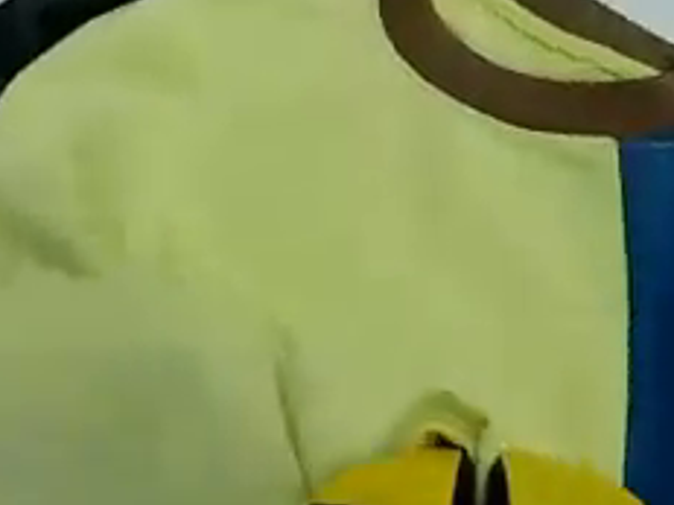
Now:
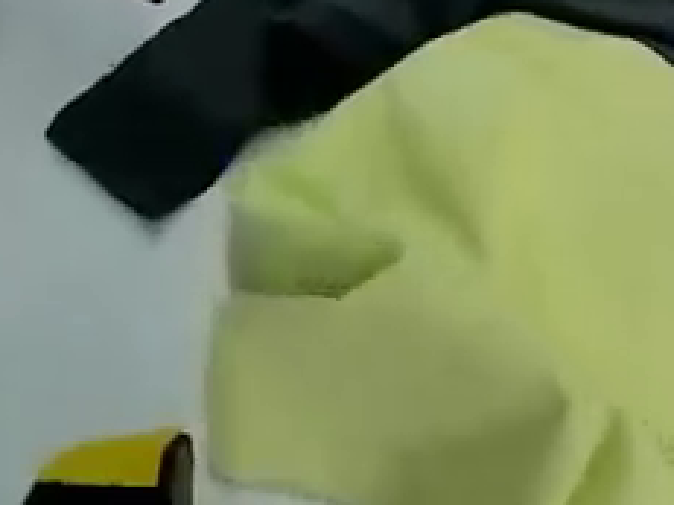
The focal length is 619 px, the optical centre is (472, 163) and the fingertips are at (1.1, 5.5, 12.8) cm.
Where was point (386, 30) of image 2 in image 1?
out of view
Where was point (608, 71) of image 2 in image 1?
[195, 11]
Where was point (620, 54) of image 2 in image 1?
out of view
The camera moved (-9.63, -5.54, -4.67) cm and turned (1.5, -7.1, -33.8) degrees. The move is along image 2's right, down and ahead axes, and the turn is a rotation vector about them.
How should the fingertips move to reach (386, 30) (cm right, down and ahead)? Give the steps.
In image 1: out of view, so can't triangulate
Estimated depth ≈ 25.7 cm
Right of the camera ≈ -3.7 cm
Down from the camera ≈ -5.6 cm
Offset = (right, down, depth) - fingertips = (-3.7, -5.6, 25.7) - (1.1, 5.5, 12.8) = (-4.8, -11.1, 12.9) cm
Would closing now pinch that exact spot? no
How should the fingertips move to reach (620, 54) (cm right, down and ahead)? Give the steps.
In image 1: out of view, so can't triangulate
Estimated depth ≈ 28.1 cm
Right of the camera ≈ 6.9 cm
Down from the camera ≈ -5.1 cm
Offset = (right, down, depth) - fingertips = (6.9, -5.1, 28.1) - (1.1, 5.5, 12.8) = (5.8, -10.6, 15.3) cm
Would closing now pinch that exact spot? no
